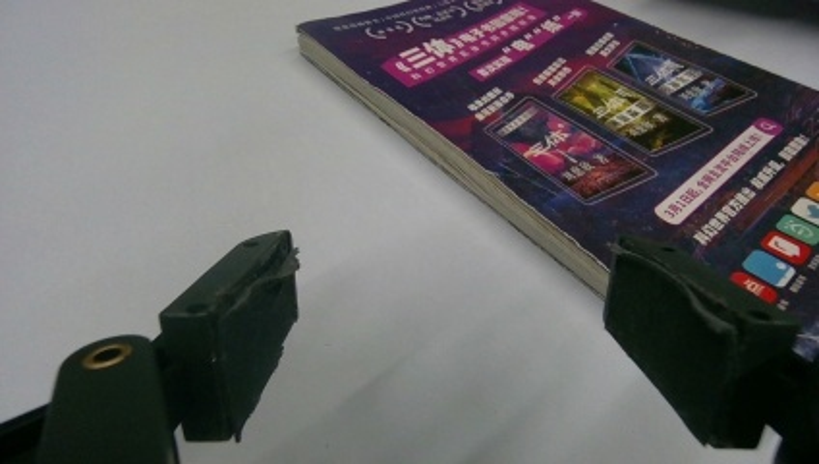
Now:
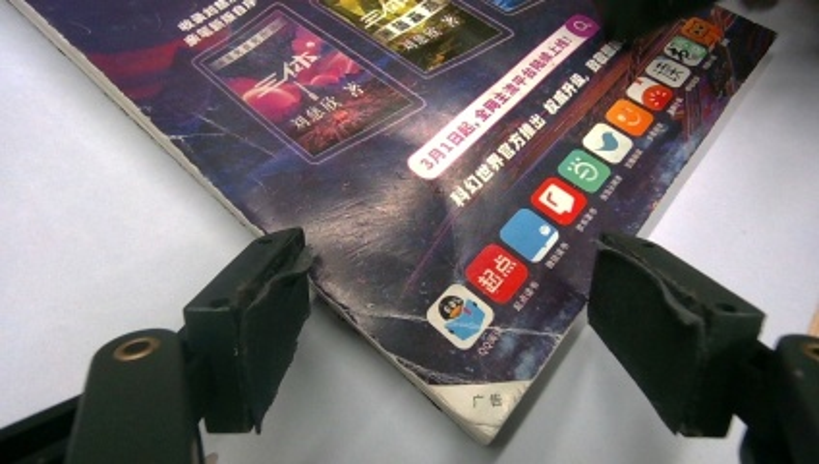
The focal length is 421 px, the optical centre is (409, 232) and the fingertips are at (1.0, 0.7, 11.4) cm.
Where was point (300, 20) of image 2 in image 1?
[548, 109]
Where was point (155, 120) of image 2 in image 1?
[479, 163]
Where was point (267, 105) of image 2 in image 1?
[542, 162]
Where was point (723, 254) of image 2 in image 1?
out of view
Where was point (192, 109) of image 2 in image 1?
[494, 159]
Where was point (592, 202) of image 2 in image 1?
[815, 251]
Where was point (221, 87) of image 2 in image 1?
[508, 148]
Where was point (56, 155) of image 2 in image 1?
[396, 186]
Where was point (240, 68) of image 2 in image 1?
[516, 137]
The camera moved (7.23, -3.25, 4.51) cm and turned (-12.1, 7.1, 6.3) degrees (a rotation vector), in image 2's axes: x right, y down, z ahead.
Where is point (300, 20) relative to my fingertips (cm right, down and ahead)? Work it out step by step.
Same point in image 1: (548, 109)
Lens distortion: small
Without the rotation = (548, 109) rotated by (12.1, -7.1, -6.3) degrees = (482, -3)
Shift in x = 482 - 300 = 182 px
Pixels from centre = 482 - 409 = 73 px
Depth = (focal length * move right - pixels from centre * move ahead) / shift = (421 * 7.23 - 73 * 4.51) / 182 = (3043.83 - 329.23) / 182 = 2714.6 / 182 = 14.9 cm
Right of the camera = (x - centre x) * depth / focal length = (300 - 409) * 14.9 / 421 = -3.9 cm
Down from the camera = (y - centre y) * depth / focal length = (20 - 232) * 14.9 / 421 = -7.5 cm
Offset = (right, down, depth) - fingertips = (-3.9, -7.5, 14.9) - (1.0, 0.7, 11.4) = (-4.9, -8.2, 3.5) cm
Between the fingers? no
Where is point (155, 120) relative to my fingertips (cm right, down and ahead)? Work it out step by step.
Same point in image 1: (479, 163)
Lens distortion: small
Without the rotation = (479, 163) rotated by (12.1, -7.1, -6.3) degrees = (415, 64)
Shift in x = 415 - 155 = 260 px
Pixels from centre = 415 - 409 = 6 px
Depth = (focal length * move right - pixels from centre * move ahead) / shift = (421 * 7.23 - 6 * 4.51) / 260 = (3043.83 - 27.06) / 260 = 3016.77 / 260 = 11.6 cm
Right of the camera = (x - centre x) * depth / focal length = (155 - 409) * 11.6 / 421 = -7.0 cm
Down from the camera = (y - centre y) * depth / focal length = (120 - 232) * 11.6 / 421 = -3.1 cm
Offset = (right, down, depth) - fingertips = (-7.0, -3.1, 11.6) - (1.0, 0.7, 11.4) = (-8.0, -3.8, 0.2) cm
Between the fingers? no
